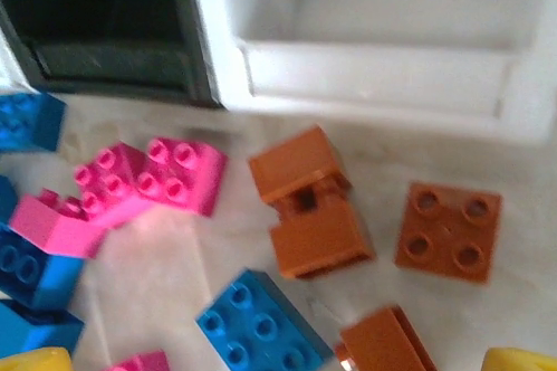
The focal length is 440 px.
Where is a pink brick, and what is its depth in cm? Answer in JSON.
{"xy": [181, 177], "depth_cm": 19.7}
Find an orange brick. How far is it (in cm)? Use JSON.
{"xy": [449, 228], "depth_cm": 15.0}
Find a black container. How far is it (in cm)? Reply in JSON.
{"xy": [97, 12], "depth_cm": 25.0}
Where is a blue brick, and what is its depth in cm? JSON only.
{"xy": [258, 333], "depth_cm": 16.7}
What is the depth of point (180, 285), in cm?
21.0
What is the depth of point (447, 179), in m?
0.17
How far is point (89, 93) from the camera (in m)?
0.22
